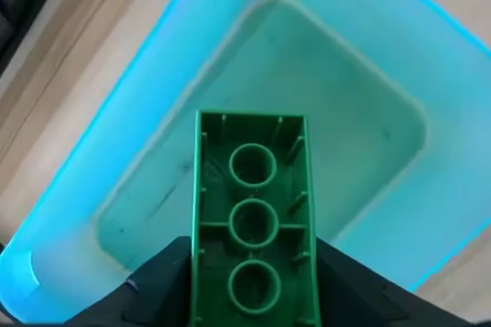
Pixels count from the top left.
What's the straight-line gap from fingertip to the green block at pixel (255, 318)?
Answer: 0.9in
